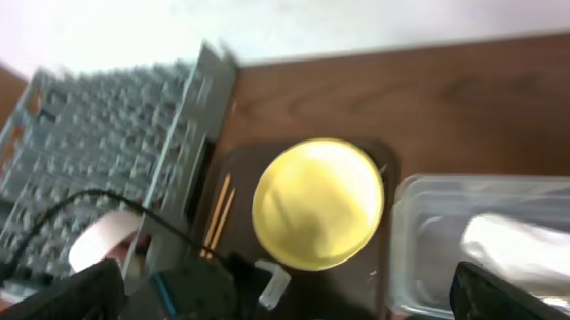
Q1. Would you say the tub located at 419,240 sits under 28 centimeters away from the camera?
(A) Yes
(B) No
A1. (B) No

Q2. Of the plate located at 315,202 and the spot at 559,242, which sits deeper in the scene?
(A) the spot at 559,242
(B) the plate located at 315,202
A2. (B) the plate located at 315,202

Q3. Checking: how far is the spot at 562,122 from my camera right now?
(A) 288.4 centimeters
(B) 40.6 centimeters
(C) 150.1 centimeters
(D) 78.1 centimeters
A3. (B) 40.6 centimeters

